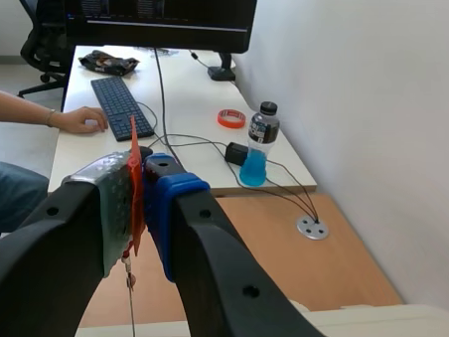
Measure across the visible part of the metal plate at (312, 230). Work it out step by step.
Actual size ~ 7.3 cm
Opposite edges: (297, 222), (328, 234)
Size in the image = sqrt((328 - 297)**2 + (234 - 222)**2) = 33 px
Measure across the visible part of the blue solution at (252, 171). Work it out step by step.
Actual size ~ 9.5 cm
Opposite edges: (252, 149), (252, 185)
Size in the image = 185 - 149 = 36 px
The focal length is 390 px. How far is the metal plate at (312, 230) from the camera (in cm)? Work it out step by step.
Distance = focal length * actual size / size in the image = 390 * 7.3 / 33 = 86.3 cm
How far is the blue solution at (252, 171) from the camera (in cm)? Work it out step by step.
Distance = focal length * actual size / size in the image = 390 * 9.5 / 36 = 102.9 cm
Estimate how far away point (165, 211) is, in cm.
10.4
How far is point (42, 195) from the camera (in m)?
1.250
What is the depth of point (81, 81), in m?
1.445
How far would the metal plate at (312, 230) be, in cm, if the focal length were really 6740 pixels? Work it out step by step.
Distance = focal length * actual size / size in the image = 6740 * 7.3 / 33 = 1491.0 cm
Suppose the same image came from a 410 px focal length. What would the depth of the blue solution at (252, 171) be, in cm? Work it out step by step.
Distance = focal length * actual size / size in the image = 410 * 9.5 / 36 = 108.2 cm
